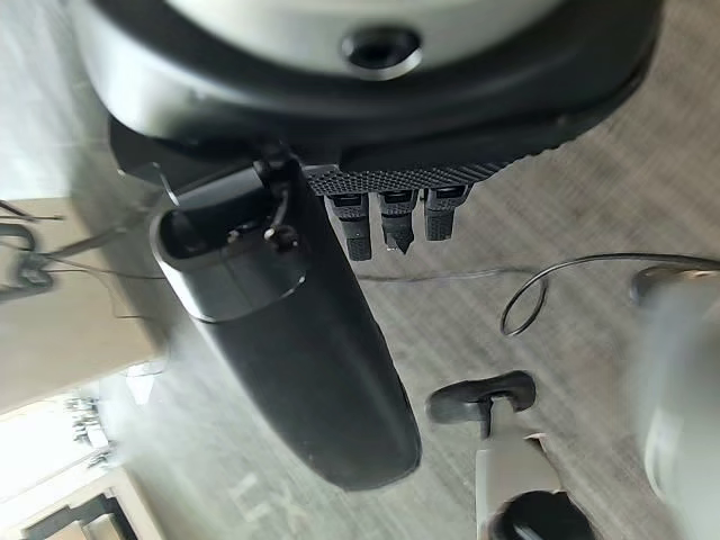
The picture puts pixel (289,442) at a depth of 117 mm.
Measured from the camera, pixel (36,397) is 1203 mm away.
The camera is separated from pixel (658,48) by 443 mm.
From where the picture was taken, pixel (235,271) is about 64 mm away.
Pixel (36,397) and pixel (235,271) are 1656 mm apart.
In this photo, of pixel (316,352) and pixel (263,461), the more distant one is pixel (263,461).
